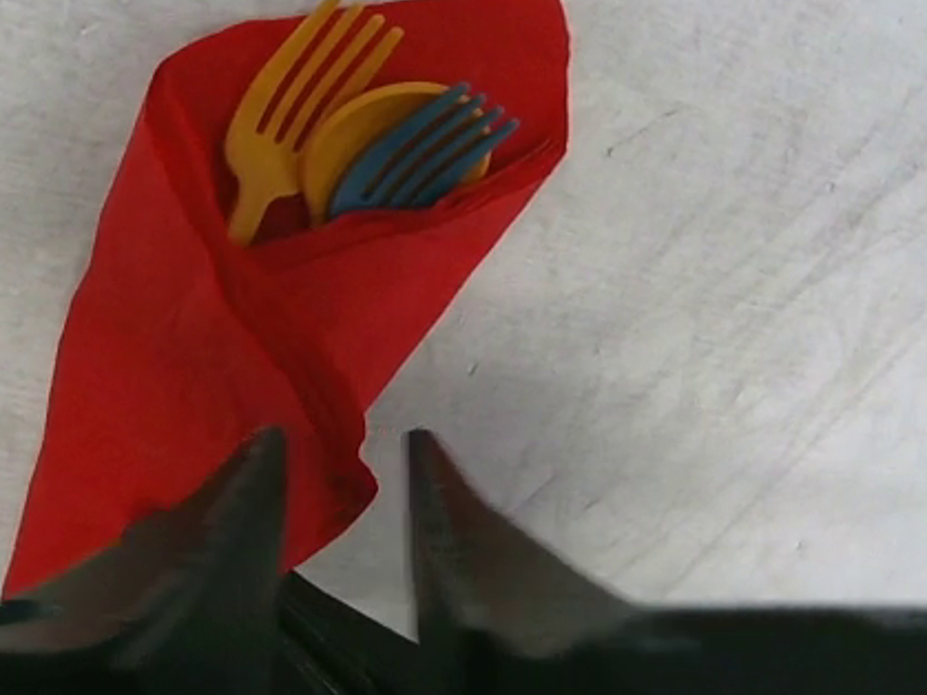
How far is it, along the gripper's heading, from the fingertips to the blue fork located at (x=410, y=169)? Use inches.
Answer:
approximately 3.0 in
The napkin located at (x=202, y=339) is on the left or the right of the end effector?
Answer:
left
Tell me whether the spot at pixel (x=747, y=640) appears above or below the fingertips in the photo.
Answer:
below
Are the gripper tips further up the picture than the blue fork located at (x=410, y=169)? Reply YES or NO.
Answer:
NO
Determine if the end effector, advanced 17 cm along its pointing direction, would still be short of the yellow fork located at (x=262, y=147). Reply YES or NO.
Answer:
NO
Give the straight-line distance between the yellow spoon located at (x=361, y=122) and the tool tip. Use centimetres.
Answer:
approximately 7.9 cm
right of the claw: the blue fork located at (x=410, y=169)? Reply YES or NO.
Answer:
YES
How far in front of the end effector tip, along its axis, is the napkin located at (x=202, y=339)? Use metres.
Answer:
approximately 0.039 m
